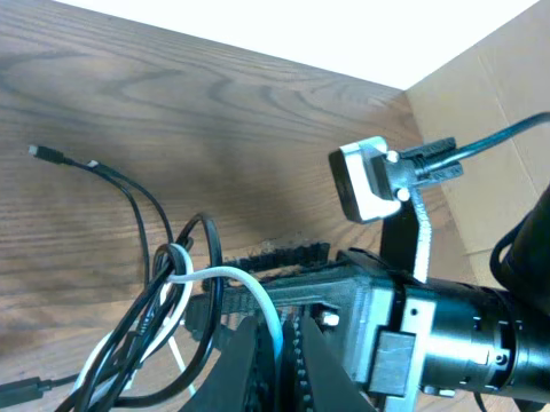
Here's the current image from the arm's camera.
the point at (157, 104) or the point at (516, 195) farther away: the point at (516, 195)
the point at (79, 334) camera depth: 315 mm
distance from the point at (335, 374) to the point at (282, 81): 594 mm
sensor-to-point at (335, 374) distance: 64 mm
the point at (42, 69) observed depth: 372 mm
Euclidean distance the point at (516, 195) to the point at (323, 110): 429 mm
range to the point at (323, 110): 656 mm
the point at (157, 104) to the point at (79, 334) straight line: 265 mm
